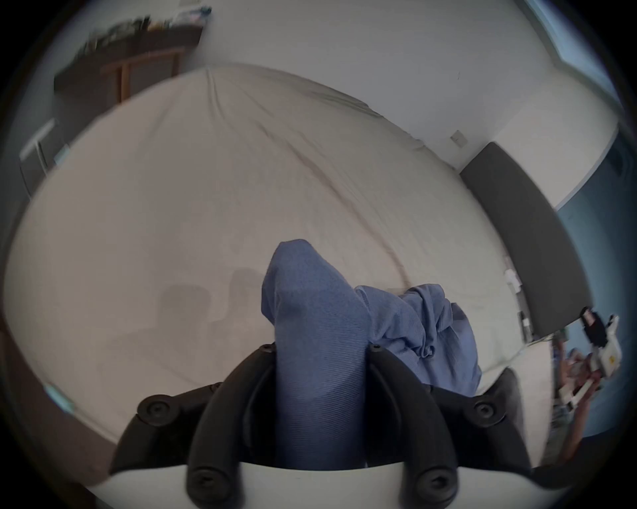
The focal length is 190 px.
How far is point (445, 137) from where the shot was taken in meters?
1.086

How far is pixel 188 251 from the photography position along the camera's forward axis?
0.177 metres

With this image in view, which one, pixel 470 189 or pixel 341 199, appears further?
pixel 470 189

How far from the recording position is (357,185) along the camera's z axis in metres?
0.377

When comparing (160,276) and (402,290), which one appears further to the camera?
(402,290)

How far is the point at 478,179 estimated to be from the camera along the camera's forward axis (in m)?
1.115

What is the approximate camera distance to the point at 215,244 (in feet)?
0.640

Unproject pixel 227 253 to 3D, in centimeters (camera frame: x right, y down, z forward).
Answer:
(-10.3, -0.2, 19.6)

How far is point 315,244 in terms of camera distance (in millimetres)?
250

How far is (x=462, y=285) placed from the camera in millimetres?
370

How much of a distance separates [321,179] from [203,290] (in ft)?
0.887

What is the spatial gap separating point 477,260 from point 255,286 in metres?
0.683

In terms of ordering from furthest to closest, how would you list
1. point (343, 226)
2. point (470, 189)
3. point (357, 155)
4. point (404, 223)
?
1. point (470, 189)
2. point (357, 155)
3. point (404, 223)
4. point (343, 226)

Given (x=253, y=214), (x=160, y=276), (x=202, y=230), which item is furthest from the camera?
(x=253, y=214)

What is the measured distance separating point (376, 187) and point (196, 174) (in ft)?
1.197

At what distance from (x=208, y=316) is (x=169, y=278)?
2.36 inches

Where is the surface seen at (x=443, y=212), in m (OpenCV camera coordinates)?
(0.416, -0.143, 0.537)

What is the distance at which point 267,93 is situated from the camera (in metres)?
0.514

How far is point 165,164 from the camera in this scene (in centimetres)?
21.2

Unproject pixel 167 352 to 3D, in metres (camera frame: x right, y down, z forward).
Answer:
(-0.139, 0.089, 0.121)

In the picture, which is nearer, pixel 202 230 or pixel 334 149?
pixel 202 230

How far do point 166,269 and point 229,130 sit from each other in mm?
317

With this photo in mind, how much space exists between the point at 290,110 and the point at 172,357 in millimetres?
665
